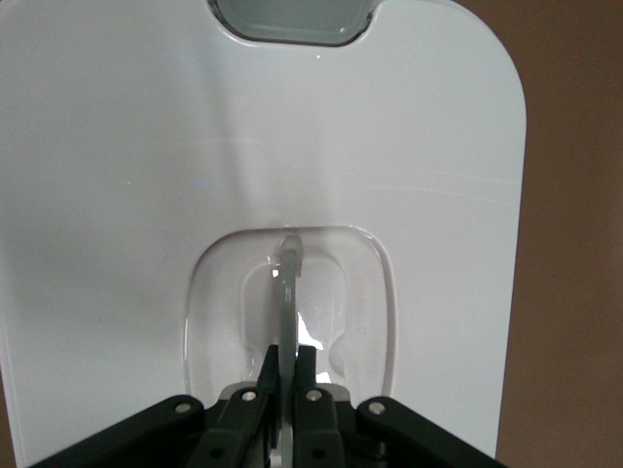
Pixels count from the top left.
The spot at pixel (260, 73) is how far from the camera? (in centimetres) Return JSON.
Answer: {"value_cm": 15.9}
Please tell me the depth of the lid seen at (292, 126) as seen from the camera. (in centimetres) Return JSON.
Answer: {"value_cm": 16.7}
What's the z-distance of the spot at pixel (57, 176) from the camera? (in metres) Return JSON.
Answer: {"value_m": 0.151}
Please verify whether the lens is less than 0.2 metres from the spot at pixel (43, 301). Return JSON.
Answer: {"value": true}
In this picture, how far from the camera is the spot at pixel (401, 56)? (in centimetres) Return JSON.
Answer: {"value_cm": 17.1}
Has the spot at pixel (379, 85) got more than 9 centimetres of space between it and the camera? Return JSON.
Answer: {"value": true}
